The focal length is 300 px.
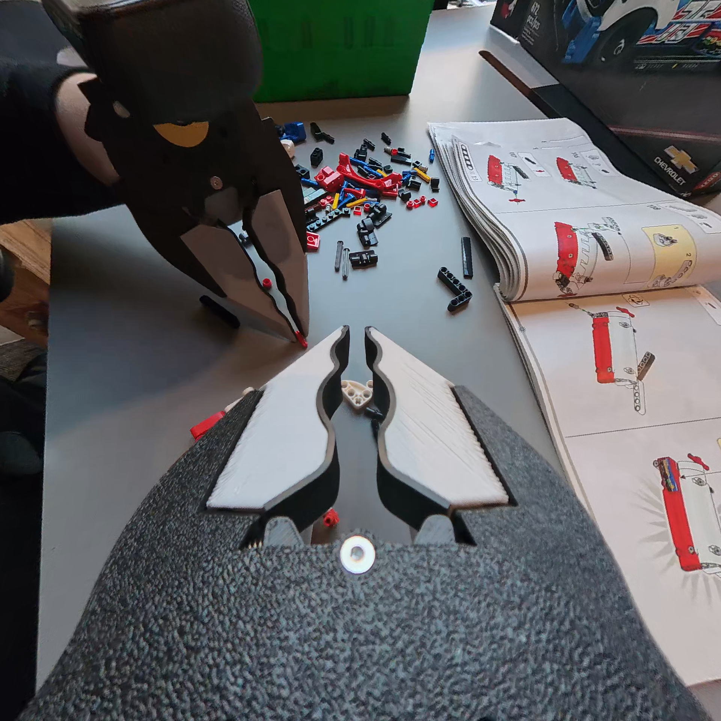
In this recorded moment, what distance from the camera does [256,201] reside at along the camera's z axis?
0.177 metres

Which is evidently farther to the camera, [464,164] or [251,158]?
[464,164]

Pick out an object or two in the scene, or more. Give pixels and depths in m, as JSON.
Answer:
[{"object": "red pin", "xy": [301, 340], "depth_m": 0.237}, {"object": "open instruction booklet", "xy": [608, 273], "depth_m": 0.240}, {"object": "green bin", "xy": [335, 47], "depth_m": 0.341}]

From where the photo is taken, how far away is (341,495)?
0.195 metres

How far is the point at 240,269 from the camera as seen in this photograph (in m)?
0.186

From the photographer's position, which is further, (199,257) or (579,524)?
(199,257)

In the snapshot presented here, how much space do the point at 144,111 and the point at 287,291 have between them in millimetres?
127

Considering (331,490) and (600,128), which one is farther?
(600,128)

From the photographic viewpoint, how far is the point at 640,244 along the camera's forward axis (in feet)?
0.792

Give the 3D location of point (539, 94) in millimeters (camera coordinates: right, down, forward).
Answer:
(250, -371, 421)

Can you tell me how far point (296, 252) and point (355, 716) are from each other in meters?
0.202

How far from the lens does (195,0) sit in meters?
0.071

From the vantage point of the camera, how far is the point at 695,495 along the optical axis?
0.202 metres

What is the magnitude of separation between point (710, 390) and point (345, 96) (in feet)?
1.615

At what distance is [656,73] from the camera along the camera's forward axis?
1.100 ft

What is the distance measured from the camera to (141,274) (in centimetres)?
26.2

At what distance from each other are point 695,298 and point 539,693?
0.368 meters

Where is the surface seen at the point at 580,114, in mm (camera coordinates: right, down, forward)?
(295, -330, 406)
